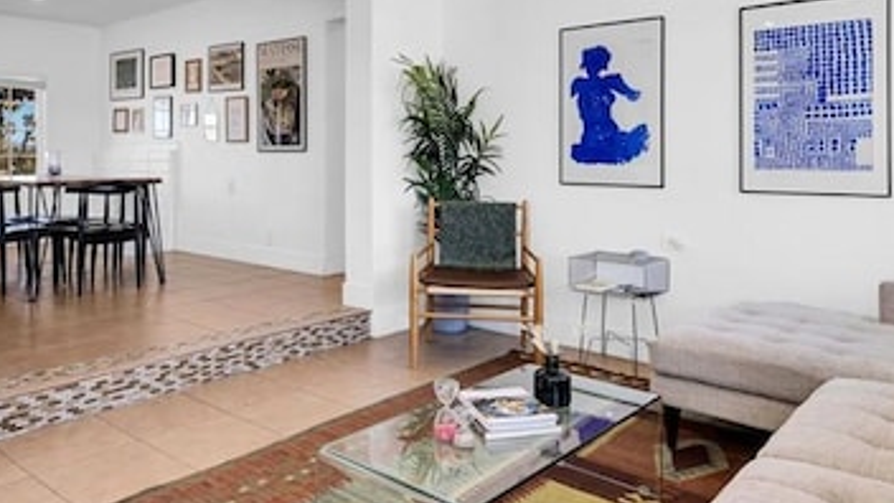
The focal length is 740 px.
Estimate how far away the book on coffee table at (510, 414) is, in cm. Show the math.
Edges: (470, 418), (558, 413)
Actual size: about 29.0 cm
Size in pixels = sqrt((558 - 470)^2 + (418 - 413)^2) = 88 px
Distance = focal length * actual size / size in pixels = 740 * 29.0 / 88 = 243.9 cm
